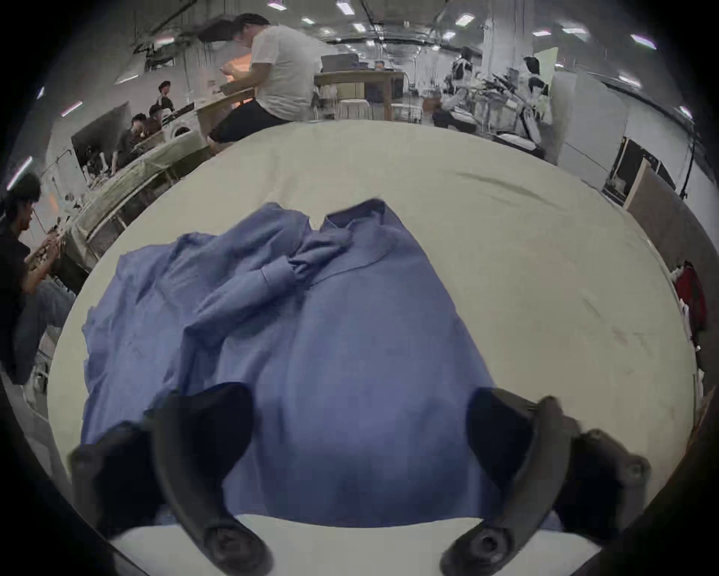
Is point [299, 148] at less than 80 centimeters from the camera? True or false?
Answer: True
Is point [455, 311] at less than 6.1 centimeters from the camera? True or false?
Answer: False
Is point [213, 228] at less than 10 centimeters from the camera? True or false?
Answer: False
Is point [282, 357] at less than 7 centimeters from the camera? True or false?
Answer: False
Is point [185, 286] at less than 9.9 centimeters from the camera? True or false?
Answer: False
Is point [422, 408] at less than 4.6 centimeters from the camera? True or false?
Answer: False
